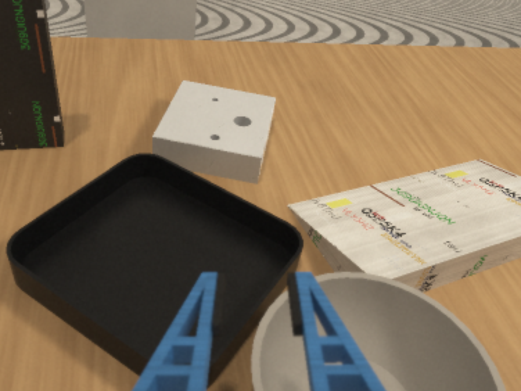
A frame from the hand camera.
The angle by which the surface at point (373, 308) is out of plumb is 27 deg.
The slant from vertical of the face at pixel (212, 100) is 90 deg.
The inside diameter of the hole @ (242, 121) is 11 mm.
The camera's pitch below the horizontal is 41 deg.
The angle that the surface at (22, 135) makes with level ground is 90 deg.
